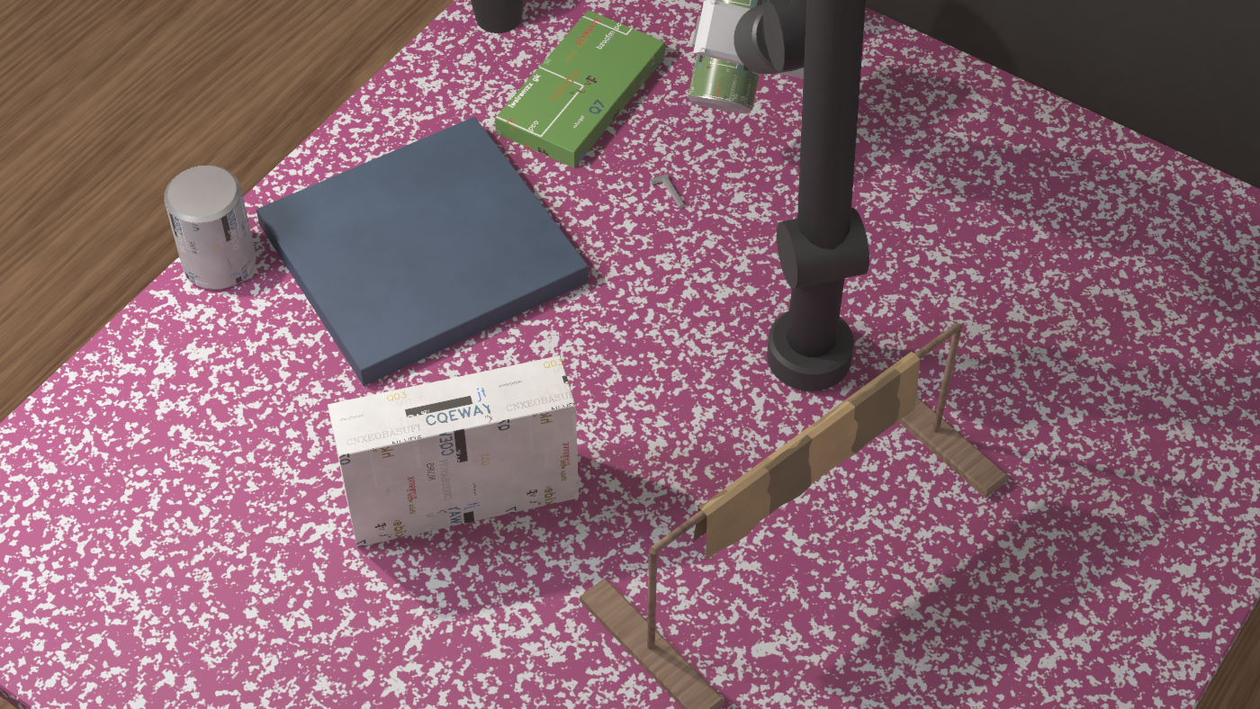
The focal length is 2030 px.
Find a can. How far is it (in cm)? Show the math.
Pixel: (211, 227)
Opposite edges: (195, 166), (225, 287)
Size in the image = sqrt((225 - 195)^2 + (287 - 166)^2) = 125 px
Real size: about 12.4 cm
Distance = focal length * real size / size in the image = 2030 * 12.4 / 125 = 201.4 cm
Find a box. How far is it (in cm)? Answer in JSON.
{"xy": [580, 88], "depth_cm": 216.9}
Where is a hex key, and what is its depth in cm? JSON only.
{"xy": [670, 187], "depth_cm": 211.1}
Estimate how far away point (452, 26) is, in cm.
226.1
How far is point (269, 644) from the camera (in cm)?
179.4
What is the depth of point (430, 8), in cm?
342.0
